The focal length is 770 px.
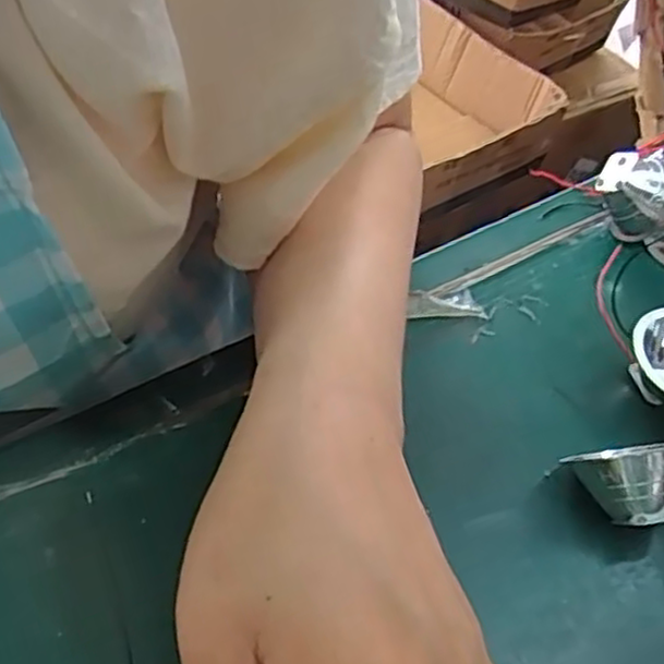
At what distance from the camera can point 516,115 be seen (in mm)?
765

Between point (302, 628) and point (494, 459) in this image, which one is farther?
point (494, 459)

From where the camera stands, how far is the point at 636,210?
37.1cm

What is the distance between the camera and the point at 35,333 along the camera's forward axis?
21.7 cm

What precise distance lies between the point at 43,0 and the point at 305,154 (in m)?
0.09

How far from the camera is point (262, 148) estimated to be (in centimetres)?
22.7

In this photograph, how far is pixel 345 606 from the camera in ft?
0.51

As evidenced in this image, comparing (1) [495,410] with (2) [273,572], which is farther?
(1) [495,410]

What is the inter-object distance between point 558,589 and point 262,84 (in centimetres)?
19.2

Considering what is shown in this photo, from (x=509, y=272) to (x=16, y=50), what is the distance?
25.0cm

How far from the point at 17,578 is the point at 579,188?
1.055 feet

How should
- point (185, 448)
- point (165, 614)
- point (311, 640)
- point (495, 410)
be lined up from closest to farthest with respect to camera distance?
point (311, 640) < point (165, 614) < point (185, 448) < point (495, 410)

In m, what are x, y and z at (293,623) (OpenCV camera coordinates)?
(-0.008, 0.058, 0.153)

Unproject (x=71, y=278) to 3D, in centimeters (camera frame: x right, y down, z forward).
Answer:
(-7.2, -1.5, 21.0)

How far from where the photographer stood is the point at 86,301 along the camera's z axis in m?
0.22

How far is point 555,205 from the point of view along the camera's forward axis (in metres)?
0.40

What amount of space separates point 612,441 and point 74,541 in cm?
20.6

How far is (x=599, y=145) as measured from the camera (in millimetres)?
917

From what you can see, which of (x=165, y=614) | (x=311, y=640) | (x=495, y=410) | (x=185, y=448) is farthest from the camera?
(x=495, y=410)

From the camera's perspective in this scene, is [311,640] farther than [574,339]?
No

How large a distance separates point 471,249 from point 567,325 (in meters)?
0.06

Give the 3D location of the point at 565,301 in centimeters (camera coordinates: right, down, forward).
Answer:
(10.6, -1.4, 35.4)

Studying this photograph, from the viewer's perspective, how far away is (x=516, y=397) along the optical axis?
31.6 centimetres
